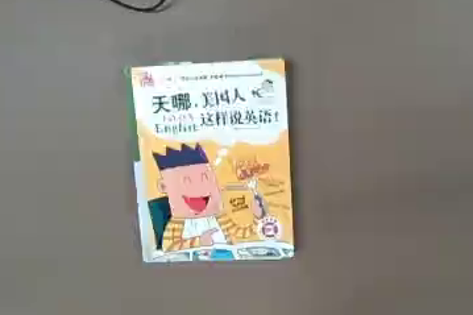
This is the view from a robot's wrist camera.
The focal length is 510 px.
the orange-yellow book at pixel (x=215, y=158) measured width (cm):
18
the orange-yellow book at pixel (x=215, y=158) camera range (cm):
60
